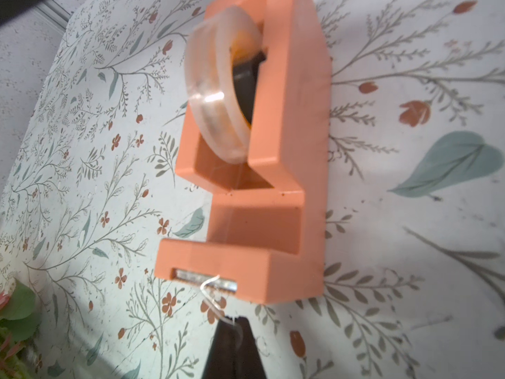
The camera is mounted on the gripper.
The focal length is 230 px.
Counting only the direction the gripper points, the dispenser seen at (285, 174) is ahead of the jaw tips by 0.2 in.
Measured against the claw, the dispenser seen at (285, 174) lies right.
